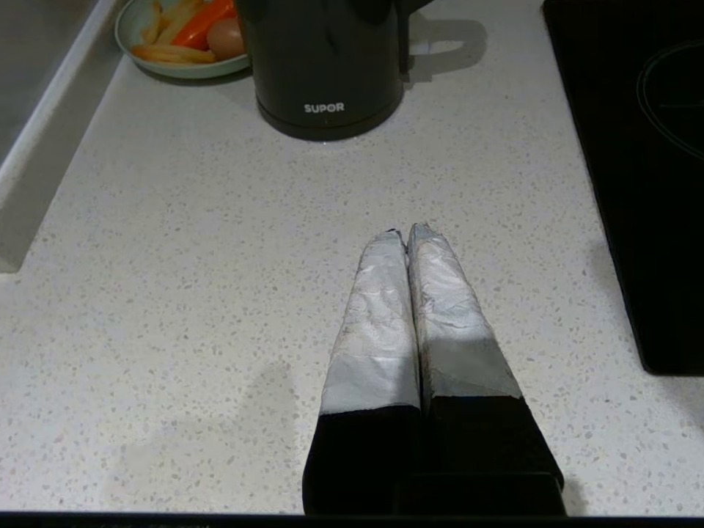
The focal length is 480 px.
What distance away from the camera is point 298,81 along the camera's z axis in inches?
15.48

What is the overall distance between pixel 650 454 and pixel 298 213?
0.298 meters

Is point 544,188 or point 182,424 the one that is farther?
point 544,188

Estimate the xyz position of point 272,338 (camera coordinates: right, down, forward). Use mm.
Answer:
(-56, 53, 340)

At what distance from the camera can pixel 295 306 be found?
352 mm

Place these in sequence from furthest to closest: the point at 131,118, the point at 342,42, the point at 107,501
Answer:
the point at 131,118
the point at 342,42
the point at 107,501

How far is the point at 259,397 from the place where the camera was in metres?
0.318

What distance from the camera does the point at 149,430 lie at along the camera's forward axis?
0.311 metres

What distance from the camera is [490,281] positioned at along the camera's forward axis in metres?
0.351

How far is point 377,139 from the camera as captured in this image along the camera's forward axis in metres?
0.438

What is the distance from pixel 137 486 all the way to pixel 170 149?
29.2 cm

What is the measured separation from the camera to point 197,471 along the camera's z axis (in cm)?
29.6

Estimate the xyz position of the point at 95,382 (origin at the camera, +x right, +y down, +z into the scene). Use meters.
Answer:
(-0.177, 0.082, 0.331)

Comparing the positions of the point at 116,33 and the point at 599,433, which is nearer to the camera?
the point at 599,433

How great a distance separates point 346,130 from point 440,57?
0.489ft

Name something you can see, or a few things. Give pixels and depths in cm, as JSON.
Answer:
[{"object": "bare counter", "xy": [186, 292], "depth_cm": 36.5}, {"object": "kettle", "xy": [324, 67], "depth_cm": 38.1}]

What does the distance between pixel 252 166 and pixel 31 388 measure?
0.240 metres

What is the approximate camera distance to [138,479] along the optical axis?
0.970ft
